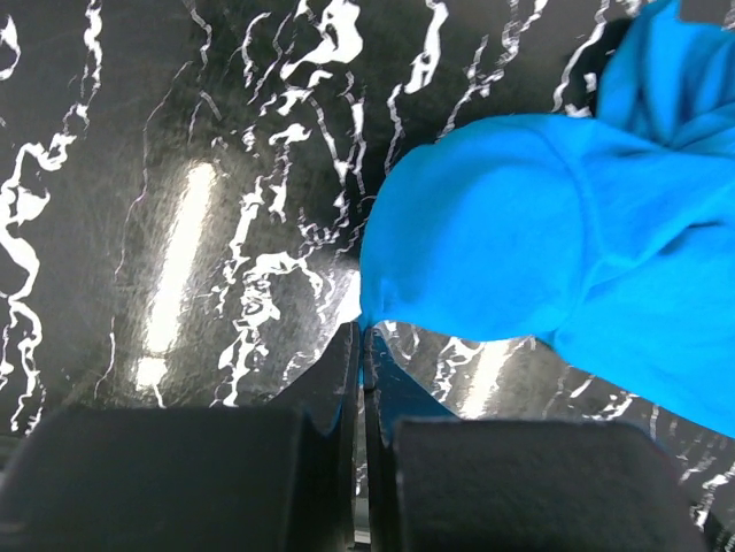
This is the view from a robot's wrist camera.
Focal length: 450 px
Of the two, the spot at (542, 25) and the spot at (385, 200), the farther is the spot at (542, 25).
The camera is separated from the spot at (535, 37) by 10.8 inches.
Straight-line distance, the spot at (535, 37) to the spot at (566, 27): 0.9 inches.
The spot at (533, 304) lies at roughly 9.4 inches from the camera.
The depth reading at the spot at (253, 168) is 10.3 inches.
